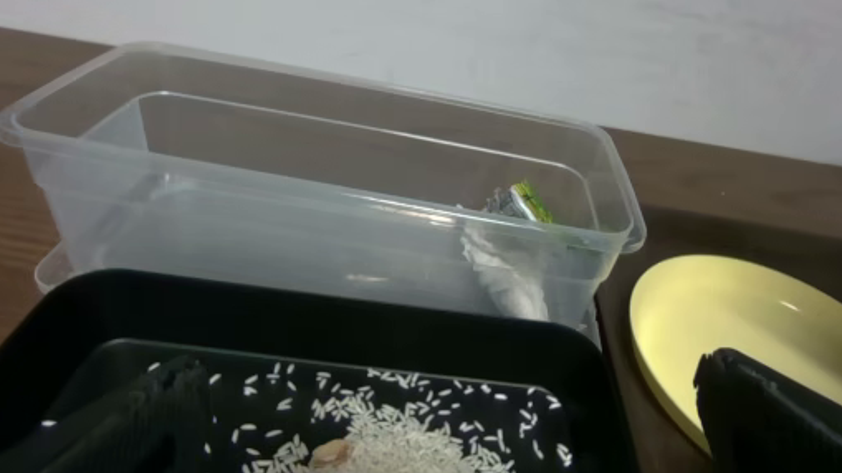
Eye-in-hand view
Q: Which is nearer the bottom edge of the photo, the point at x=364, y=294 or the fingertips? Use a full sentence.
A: The fingertips are closer to the bottom edge than the point at x=364, y=294.
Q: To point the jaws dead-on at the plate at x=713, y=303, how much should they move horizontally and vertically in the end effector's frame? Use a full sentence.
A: The sideways and vertical offset from the gripper's axis to the plate at x=713, y=303 is 0.185 metres right and 0.164 metres down.
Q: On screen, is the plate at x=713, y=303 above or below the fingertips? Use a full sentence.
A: In the shot, the plate at x=713, y=303 is above the fingertips.
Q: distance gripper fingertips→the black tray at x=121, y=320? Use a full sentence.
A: Distance from the claw tips to the black tray at x=121, y=320 is estimated at 0.242 metres.
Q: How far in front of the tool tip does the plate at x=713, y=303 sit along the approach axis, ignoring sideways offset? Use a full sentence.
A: The approach depth from the fingertips to the plate at x=713, y=303 is about 0.232 metres.
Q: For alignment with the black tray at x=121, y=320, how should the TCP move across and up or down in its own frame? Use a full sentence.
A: To line the gripper up with the black tray at x=121, y=320 in its own frame, it should move 0.166 metres left and 0.104 metres down.
